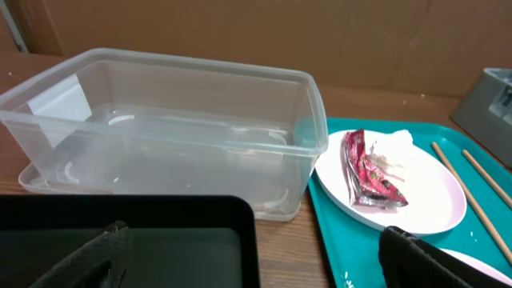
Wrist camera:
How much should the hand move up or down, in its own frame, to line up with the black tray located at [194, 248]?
Down by 12.8 cm
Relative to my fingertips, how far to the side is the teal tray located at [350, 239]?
Right by 10.0 cm
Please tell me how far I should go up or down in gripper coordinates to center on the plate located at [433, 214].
Down by 13.6 cm
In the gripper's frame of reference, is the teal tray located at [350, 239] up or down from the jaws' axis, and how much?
Down by 14.0 cm
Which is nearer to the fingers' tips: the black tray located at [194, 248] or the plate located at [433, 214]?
The black tray
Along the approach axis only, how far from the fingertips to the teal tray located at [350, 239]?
13.3 cm
